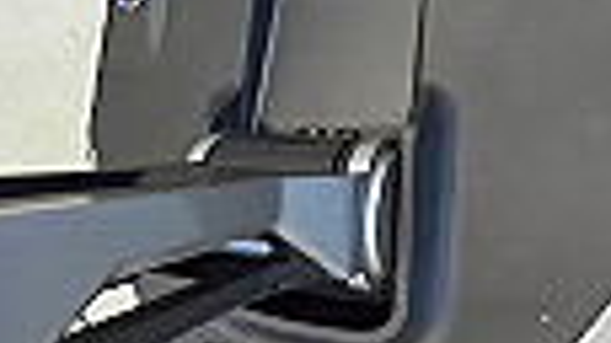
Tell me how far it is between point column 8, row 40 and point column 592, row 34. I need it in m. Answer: Around 1.204 meters, point to point.
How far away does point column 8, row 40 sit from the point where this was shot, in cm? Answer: Its depth is about 113.8 centimeters.
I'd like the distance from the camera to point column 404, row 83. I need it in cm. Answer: 46.3 centimeters, roughly.
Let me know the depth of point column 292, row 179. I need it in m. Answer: Its depth is about 0.286 meters.
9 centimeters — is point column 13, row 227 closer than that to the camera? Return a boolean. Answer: False
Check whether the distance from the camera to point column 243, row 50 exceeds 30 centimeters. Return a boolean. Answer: True
